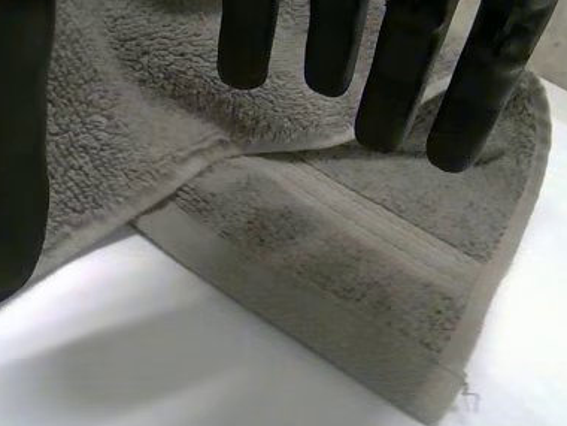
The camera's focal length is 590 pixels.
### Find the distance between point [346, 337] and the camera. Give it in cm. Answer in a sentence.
The depth is 18.1 cm.

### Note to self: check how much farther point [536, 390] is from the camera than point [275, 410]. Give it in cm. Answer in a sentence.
Depth difference is 4.4 cm.

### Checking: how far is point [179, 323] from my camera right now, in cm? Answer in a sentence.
It's about 16.5 cm away.

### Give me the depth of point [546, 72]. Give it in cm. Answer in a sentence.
The camera is 68.1 cm from point [546, 72].

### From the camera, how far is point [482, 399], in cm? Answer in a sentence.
That's 18.1 cm.

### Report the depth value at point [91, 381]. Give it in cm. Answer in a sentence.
That's 14.0 cm.

